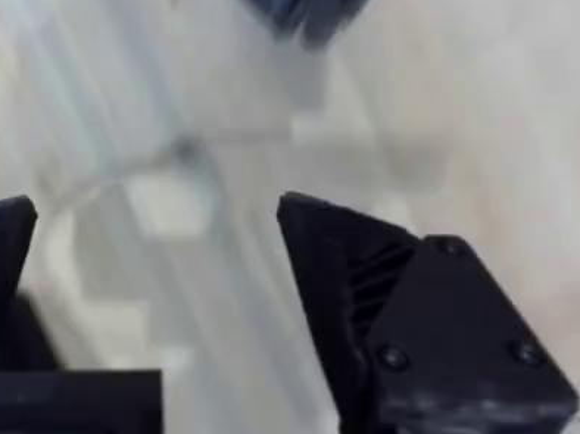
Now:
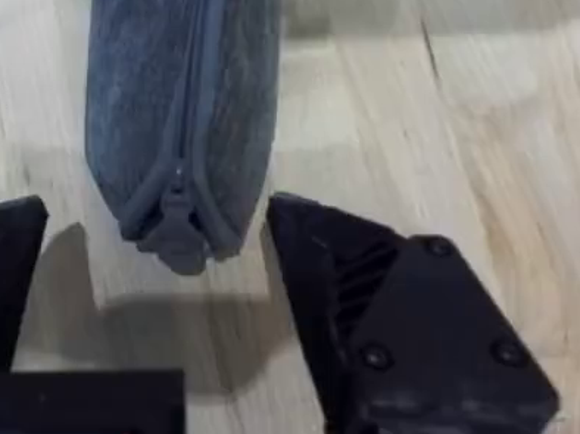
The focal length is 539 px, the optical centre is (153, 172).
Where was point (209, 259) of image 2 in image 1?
[341, 26]
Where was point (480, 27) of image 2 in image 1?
out of view
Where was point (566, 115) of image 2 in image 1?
out of view
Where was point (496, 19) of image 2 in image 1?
out of view
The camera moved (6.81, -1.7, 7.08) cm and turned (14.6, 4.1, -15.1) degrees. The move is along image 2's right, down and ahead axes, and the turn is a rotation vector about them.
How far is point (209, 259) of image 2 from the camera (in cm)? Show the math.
Same point in image 1: (341, 26)
Lens distortion: small
Corrected for the turn = (341, 26) rotated by (-14.6, -4.1, 15.1) degrees = (307, 213)
Parallax in x = 307 - 209 = 98 px
Pixels from centre = 307 - 153 = 154 px
Depth = (focal length · move right - pixels from centre · move ahead) / parallax = (539 · 6.81 - 154 · 7.08) / 98 = (3670.59 - 1090.32) / 98 = 2580.27 / 98 = 26.3 cm
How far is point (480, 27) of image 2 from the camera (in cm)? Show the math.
Same point in image 1: out of view, so can't triangulate
Estimated depth ≈ 26.8 cm
